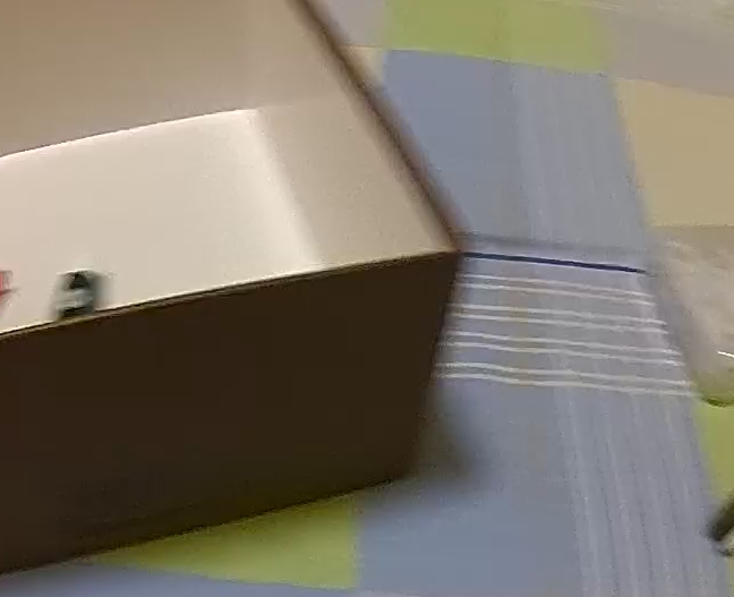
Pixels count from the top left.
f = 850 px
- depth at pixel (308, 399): 262mm
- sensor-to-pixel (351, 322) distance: 241mm
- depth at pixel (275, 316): 229mm
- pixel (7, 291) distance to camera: 369mm
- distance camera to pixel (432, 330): 256mm
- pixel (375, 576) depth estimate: 293mm
